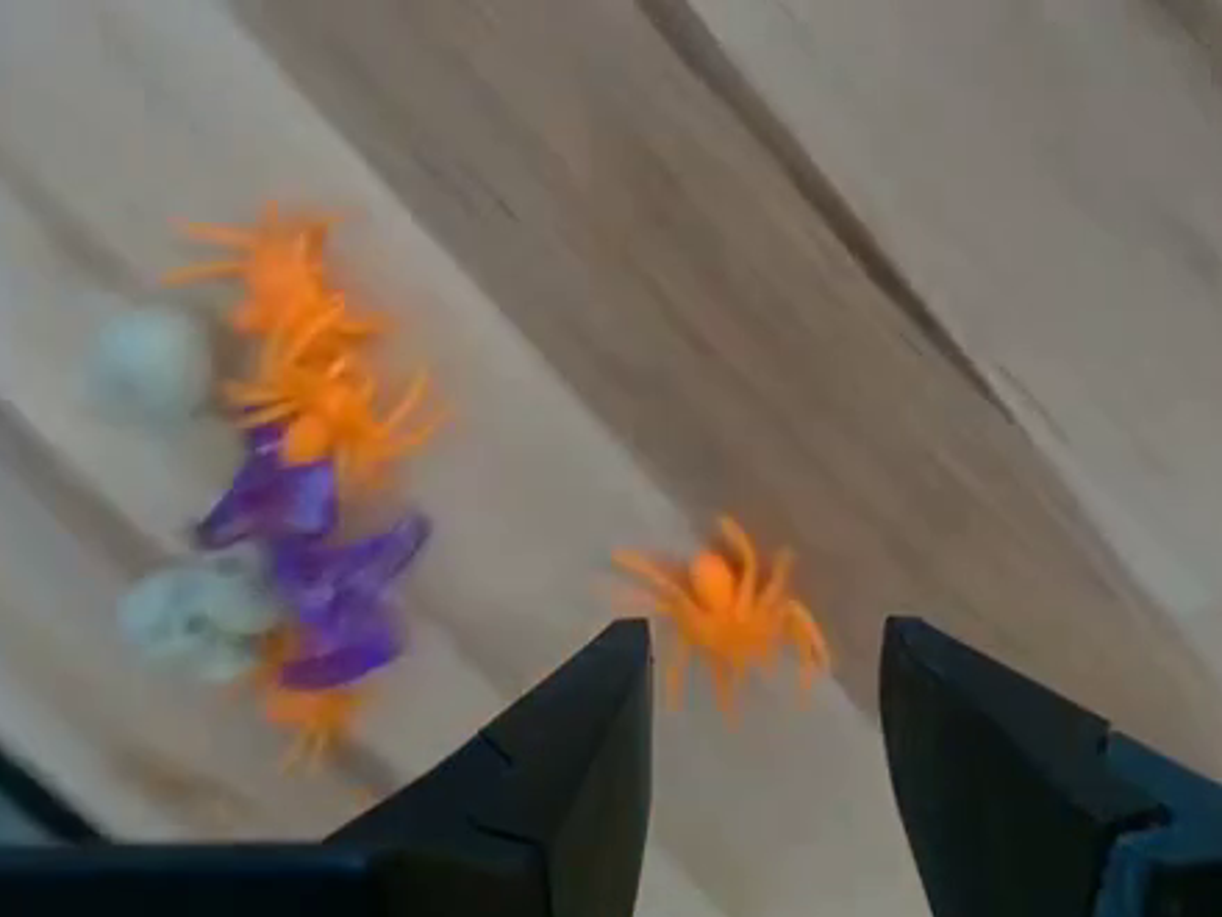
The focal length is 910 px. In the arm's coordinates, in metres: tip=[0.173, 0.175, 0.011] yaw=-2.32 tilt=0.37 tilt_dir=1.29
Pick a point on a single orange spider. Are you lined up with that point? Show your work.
Single orange spider: at (723, 604)
Where the gripper would land: (818, 565)
Offset right in the picture: about -0.014 m
Offset up in the picture: about -0.009 m
Picture right, in the arm's axes = (cos(yaw), sin(yaw)) = (cos(-2.32), sin(-2.32)) = (-0.681, -0.732)
Picture up, in the arm's axes = (-sin(yaw), cos(yaw)) = (0.732, -0.681)
Move = offset right * picture right + offset up * picture up = -0.014 * (-0.681, -0.732) + (-0.009) * (0.732, -0.681) = (0.003, 0.016) m
Goal = tip + move = (0.173, 0.175) + (0.003, 0.016) = (0.176, 0.191) m
Distance to move = sqrt(0.003^2 + 0.016^2) = 0.016 m
Lined up (within 0.02 m)? 0.016 < 0.02, so yes
